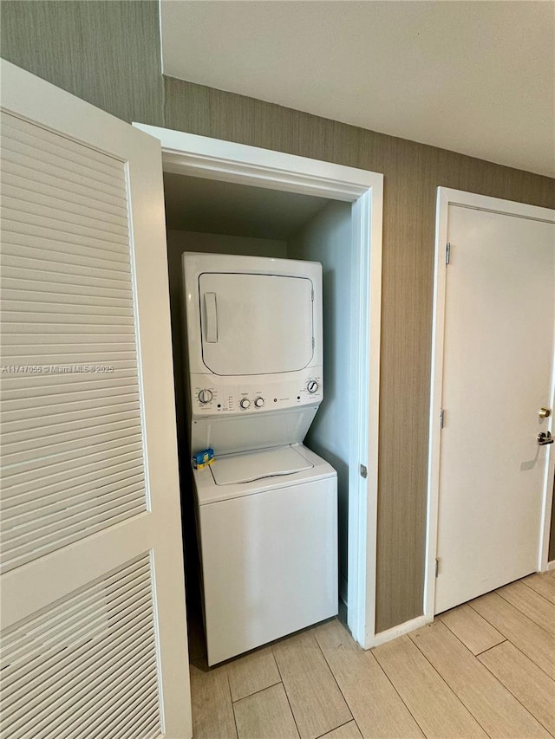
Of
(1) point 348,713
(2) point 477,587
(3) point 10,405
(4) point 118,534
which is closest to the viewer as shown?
(3) point 10,405

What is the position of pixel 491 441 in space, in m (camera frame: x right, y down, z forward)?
(1.15, 0.39, 1.57)

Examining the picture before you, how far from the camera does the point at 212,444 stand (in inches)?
60.3

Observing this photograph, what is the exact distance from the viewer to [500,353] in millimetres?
1537

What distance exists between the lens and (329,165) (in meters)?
1.12

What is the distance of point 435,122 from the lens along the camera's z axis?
1.12m

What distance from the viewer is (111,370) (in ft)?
2.71

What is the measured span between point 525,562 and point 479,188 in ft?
7.06

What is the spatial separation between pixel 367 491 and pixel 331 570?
50cm

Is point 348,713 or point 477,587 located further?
point 477,587

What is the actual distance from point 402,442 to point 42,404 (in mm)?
1359

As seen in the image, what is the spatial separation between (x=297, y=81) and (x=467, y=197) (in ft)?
2.99

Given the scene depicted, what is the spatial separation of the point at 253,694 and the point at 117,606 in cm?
85

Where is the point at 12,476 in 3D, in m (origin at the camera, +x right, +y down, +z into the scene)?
(-0.61, 0.25, 0.68)

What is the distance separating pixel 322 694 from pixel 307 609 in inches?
11.2

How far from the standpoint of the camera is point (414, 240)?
1.29 metres

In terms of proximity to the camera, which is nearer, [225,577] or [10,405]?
[10,405]

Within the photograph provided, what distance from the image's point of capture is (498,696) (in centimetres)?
120

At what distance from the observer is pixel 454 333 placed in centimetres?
142

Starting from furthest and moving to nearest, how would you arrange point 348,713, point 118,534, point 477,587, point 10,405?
point 477,587
point 348,713
point 118,534
point 10,405

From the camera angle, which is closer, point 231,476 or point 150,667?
point 150,667

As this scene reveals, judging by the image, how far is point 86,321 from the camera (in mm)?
772

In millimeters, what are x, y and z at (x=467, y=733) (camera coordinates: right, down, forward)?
(705, 1349, 1085)
